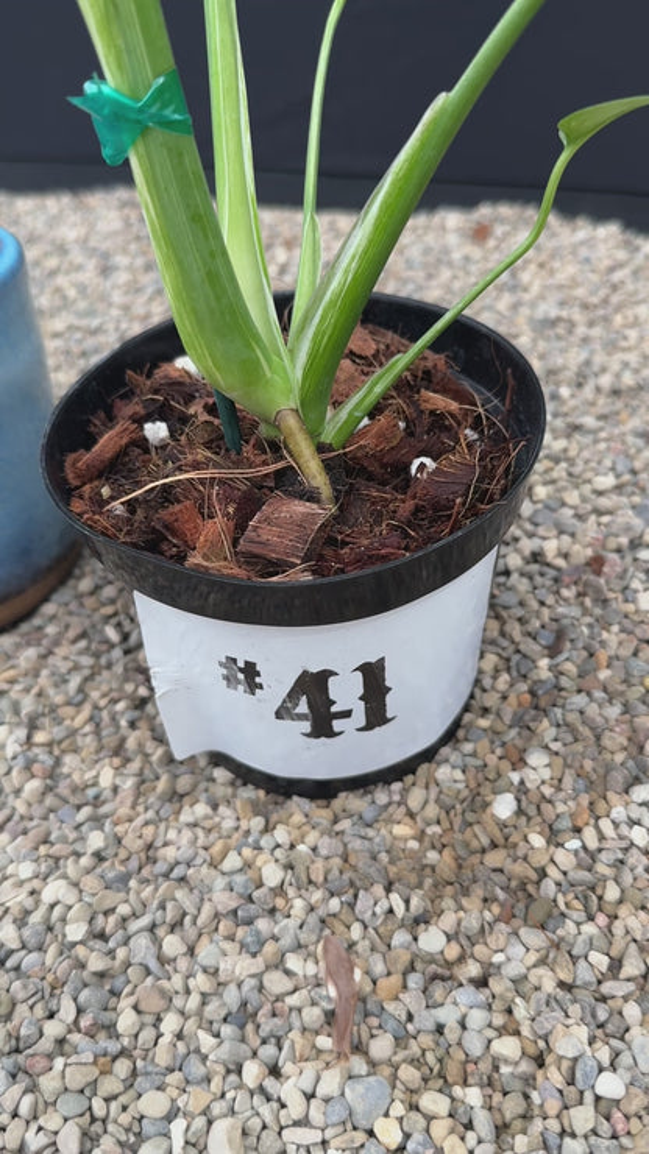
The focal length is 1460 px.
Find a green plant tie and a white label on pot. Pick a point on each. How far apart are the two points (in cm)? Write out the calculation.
Green plant tie: pixel (133, 113), depth ≈ 51.9 cm
White label on pot: pixel (319, 680), depth ≈ 61.0 cm
Gap in the image plane ≈ 21.8 cm
Depth gap = 61.0 − 51.9 = 9.1 cm
Straight-line distance = √(gap in the image plane² + depth gap²) = √(21.8² + 9.1²) = 23.6 cm
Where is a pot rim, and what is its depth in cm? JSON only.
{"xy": [314, 588], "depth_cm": 56.3}
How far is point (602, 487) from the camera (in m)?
0.837
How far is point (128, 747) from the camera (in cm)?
71.0
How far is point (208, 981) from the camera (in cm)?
61.5
